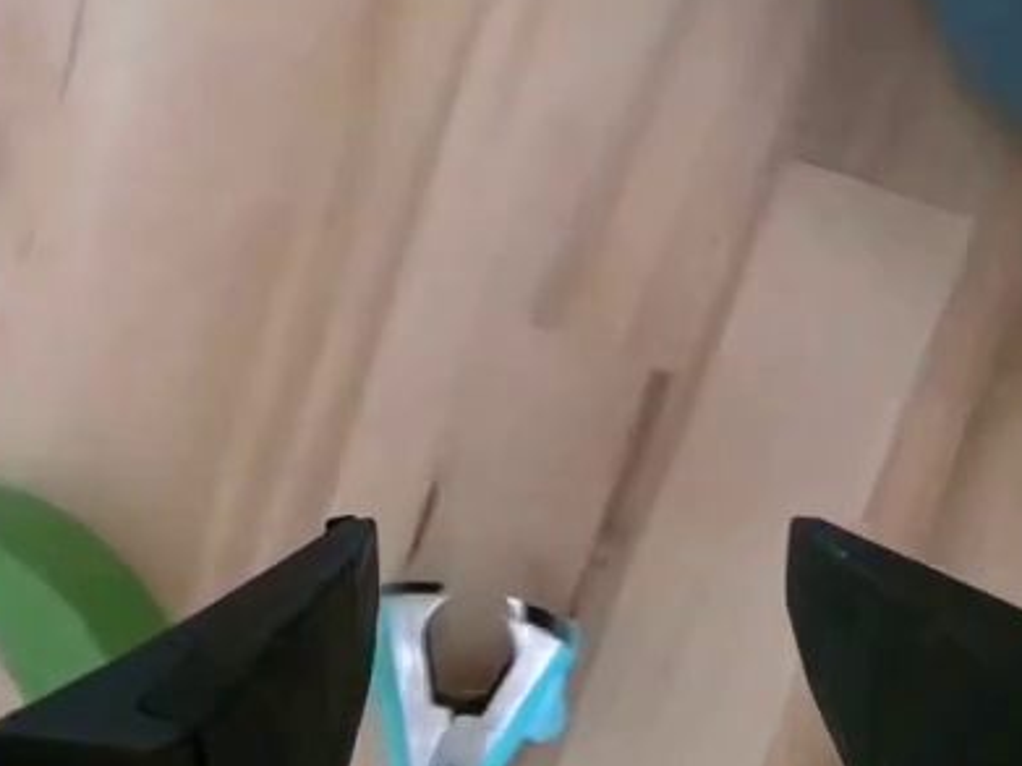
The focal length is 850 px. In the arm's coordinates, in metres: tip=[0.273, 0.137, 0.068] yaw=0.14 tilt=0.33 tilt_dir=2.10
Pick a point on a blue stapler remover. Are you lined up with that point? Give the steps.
Blue stapler remover: at (450, 746)
Spot straight below the gripper: (608, 485)
Gap right in the image ≈ -0.033 m
Gap up in the image ≈ -0.056 m
Image right, in the arm's axes = (cos(yaw), sin(yaw)) = (cos(0.14), sin(0.14)) = (0.990, 0.140)
Image up, in the arm's axes = (-sin(yaw), cos(yaw)) = (-0.140, 0.990)
Move = gap right · image right + gap up · image up = -0.033 · (0.990, 0.140) + (-0.056) · (-0.140, 0.990) = (-0.025, -0.060) m
Target = tip + move = (0.273, 0.137) + (-0.025, -0.060) = (0.248, 0.077) m
Length of the move = √((-0.025)² + (-0.060)²) = 0.065 m
Lined up (within 0.02 m)? 0.065 ≥ 0.02, so no
